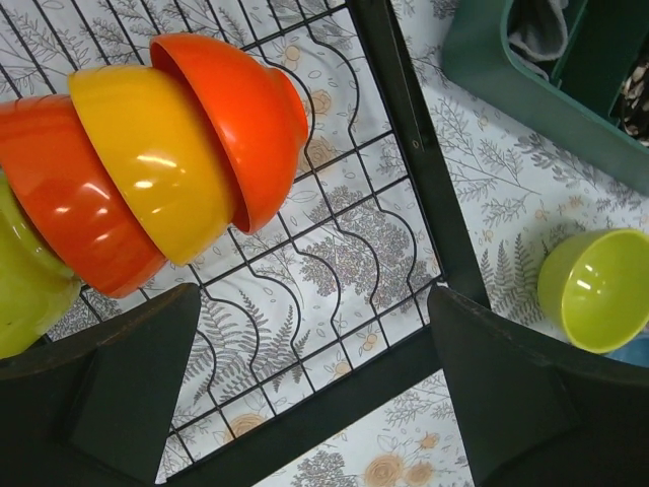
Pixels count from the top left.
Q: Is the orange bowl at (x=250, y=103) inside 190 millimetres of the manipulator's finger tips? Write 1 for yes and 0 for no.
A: 1
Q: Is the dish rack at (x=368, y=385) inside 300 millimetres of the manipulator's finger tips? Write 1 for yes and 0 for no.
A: 1
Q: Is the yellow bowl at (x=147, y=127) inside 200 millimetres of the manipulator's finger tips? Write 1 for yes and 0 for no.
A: 1
